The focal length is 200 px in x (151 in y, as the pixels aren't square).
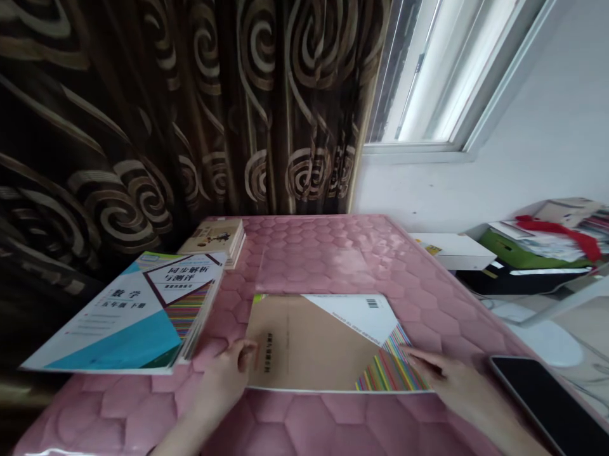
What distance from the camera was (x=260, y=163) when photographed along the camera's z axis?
684 mm

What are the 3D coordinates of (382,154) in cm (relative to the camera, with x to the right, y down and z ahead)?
(33.3, -42.7, 92.0)

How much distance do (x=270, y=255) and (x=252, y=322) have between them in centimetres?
25.9

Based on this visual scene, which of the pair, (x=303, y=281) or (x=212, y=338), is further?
(x=303, y=281)

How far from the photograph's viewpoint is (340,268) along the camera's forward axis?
57.9 centimetres

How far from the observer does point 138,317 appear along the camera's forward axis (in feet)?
1.064

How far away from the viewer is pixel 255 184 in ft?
2.472

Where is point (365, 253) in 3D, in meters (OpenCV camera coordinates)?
(0.184, 0.105, 0.648)

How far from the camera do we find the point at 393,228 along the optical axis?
0.794 m

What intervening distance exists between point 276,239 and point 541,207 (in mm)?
1514

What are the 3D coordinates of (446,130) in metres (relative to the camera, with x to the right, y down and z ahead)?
(0.673, -0.626, 1.042)

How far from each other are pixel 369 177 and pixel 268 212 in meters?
0.514

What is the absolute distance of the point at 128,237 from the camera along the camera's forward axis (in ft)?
1.385

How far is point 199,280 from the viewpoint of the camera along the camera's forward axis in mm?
414

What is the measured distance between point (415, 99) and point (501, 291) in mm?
1486

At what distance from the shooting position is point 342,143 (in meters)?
0.703

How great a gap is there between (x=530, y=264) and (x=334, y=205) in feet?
3.737

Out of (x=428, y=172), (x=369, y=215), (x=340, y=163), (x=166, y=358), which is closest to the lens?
(x=166, y=358)

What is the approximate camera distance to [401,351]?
0.370 meters

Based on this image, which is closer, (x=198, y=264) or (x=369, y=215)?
(x=198, y=264)

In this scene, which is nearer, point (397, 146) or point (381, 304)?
point (381, 304)

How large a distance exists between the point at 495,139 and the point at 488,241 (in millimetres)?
777

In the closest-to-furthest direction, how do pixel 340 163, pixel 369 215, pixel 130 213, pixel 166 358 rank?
pixel 166 358
pixel 130 213
pixel 340 163
pixel 369 215
